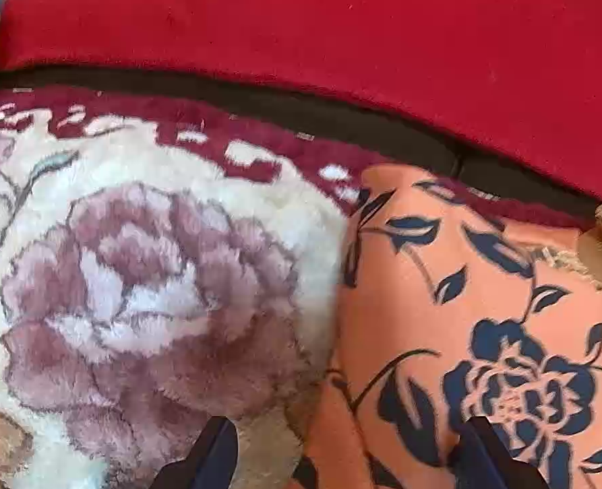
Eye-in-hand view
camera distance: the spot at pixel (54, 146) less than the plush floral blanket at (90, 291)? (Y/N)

N

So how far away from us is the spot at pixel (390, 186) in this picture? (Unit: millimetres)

189 mm

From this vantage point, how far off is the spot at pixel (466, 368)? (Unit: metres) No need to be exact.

0.14 m

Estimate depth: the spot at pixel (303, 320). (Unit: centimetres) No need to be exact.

19 cm

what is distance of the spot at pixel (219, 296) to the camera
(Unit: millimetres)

190 mm

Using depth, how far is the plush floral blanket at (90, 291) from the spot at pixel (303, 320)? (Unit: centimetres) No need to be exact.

10 cm

